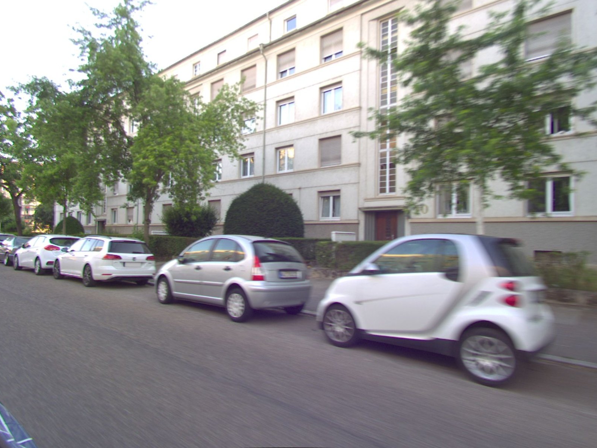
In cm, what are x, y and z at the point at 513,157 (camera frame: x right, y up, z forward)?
(456, 138, 802)

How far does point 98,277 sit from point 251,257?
5211mm

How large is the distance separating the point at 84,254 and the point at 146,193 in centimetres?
979

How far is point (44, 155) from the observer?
26.3 metres

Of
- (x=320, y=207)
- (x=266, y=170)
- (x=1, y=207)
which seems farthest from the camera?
(x=1, y=207)

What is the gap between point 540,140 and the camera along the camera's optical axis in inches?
304

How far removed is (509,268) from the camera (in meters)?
3.86

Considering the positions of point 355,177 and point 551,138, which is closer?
point 551,138

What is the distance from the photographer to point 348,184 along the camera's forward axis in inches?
802

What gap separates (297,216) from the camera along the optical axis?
1784cm

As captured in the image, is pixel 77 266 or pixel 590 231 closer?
pixel 77 266

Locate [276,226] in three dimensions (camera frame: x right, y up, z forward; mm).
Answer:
(-992, -92, 16549)

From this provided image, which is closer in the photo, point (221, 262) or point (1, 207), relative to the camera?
point (221, 262)

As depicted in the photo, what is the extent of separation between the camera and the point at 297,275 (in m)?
6.78

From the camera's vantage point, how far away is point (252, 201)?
16.9 metres

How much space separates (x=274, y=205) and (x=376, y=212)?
236 inches

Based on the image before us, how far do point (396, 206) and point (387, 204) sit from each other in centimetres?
86

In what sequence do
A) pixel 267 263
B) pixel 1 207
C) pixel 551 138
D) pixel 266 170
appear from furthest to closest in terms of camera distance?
pixel 1 207, pixel 266 170, pixel 551 138, pixel 267 263

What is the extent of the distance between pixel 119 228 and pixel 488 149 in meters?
38.0

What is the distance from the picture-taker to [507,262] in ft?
13.0

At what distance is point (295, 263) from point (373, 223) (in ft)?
44.4

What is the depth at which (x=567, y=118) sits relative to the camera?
7796mm

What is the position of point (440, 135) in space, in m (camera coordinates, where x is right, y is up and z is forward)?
(3.54, 2.16, 9.40)
